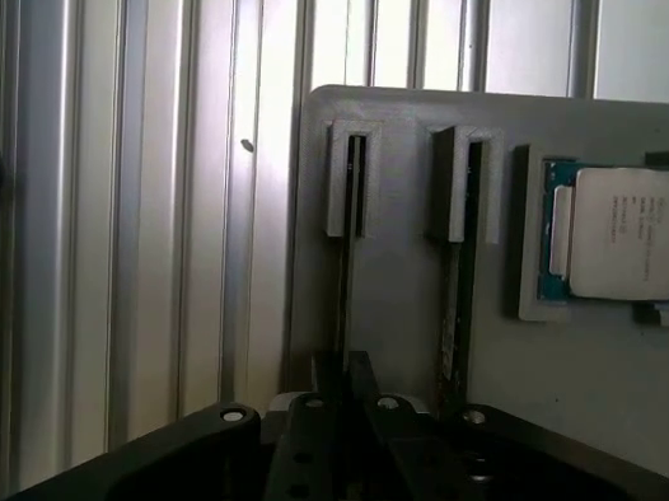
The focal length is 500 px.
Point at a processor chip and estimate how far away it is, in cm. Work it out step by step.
Pixel: (623, 232)
Opposite edges: (619, 298), (625, 168)
Size in pixels = √((625 - 619)² + (298 - 168)²) = 130 px
Physical size ≈ 4.2 cm
Distance = focal length × physical size / size in pixels = 500 × 4.2 / 130 = 16.2 cm
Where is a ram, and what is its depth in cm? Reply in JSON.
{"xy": [345, 247], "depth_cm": 16.0}
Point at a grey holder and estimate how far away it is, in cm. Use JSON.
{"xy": [403, 323], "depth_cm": 17.2}
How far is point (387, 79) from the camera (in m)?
0.17
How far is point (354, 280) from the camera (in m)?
0.17
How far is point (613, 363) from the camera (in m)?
0.17
